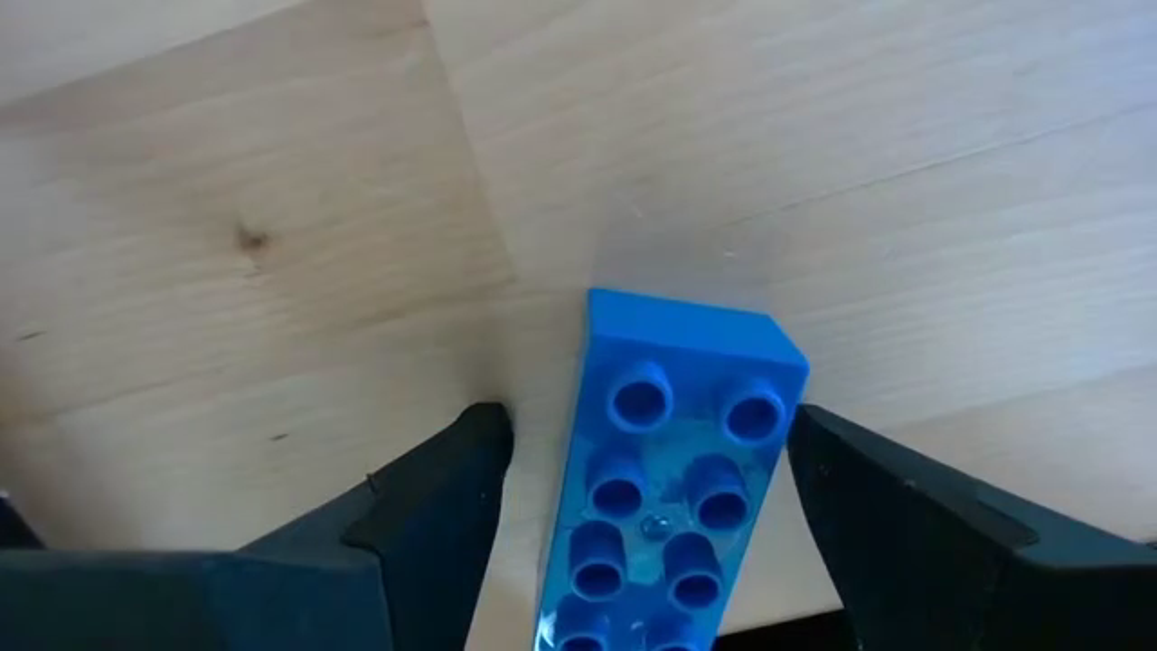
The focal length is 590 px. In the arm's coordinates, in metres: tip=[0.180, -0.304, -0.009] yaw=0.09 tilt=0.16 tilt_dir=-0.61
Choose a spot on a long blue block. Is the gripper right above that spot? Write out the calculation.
Long blue block: pixel (673, 489)
Going straight down, the gripper lands at: (637, 434)
Error right in the picture ≈ 0.001 m
Error up in the picture ≈ 0.003 m
Picture right, in the arm's axes = (cos(yaw), sin(yaw)) = (cos(0.09), sin(0.09)) = (0.996, 0.090)
Picture up, in the arm's axes = (-sin(yaw), cos(yaw)) = (-0.090, 0.996)
Move = error right × picture right + error up × picture up = 0.001 × (0.996, 0.090) + 0.003 × (-0.090, 0.996) = (0.001, 0.003) m
Target = tip + move = (0.180, -0.304) + (0.001, 0.003) = (0.181, -0.301) m
Distance to move = √(0.001² + 0.003²) = 0.003 m
Lined up (within 0.02 m)? 0.003 < 0.02, so yes
